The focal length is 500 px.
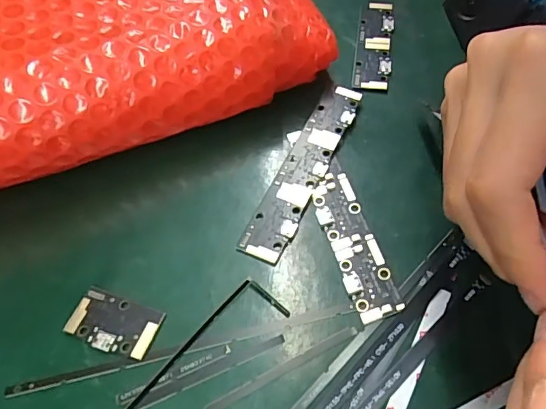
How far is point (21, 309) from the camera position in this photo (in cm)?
23.6

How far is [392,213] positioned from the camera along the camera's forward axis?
0.245 metres

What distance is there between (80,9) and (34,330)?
147mm

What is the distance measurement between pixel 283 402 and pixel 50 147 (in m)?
0.148

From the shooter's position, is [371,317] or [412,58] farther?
[412,58]

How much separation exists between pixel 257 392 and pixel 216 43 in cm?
15.8

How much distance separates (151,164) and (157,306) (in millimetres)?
75

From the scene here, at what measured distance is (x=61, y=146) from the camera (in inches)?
9.23

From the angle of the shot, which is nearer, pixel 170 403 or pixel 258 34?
pixel 170 403

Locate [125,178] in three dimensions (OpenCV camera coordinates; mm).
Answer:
(-72, -13, 261)

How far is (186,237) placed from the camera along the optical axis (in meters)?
0.245

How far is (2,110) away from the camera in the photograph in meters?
0.219

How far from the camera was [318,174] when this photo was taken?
0.836ft

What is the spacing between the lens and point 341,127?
26.7 cm

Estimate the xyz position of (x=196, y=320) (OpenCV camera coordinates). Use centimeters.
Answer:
(-3.2, 5.0, 22.6)

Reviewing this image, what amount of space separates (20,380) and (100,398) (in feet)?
0.109

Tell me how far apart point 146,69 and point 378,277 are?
14.2 centimetres

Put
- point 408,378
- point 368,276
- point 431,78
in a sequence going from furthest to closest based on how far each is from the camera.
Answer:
point 431,78 → point 368,276 → point 408,378

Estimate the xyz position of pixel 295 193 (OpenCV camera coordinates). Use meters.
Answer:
(0.012, -0.006, 0.250)

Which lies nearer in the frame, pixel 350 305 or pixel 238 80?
pixel 350 305

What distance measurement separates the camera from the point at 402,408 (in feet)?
0.657

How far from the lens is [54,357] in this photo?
0.734 feet

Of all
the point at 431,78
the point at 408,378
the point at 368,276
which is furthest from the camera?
the point at 431,78
